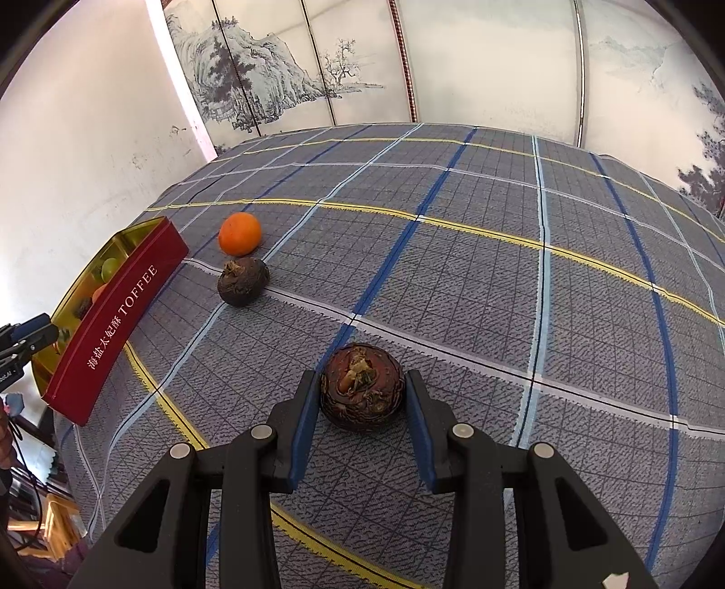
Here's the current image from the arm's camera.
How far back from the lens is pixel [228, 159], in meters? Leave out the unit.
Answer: 0.552
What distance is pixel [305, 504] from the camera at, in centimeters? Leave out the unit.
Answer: 9.7
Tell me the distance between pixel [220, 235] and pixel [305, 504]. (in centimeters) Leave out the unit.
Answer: 21.5
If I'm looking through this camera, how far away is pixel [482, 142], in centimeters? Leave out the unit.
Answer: 32.0
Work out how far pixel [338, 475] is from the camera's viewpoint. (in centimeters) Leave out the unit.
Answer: 10.5
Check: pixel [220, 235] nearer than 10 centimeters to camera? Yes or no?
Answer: No
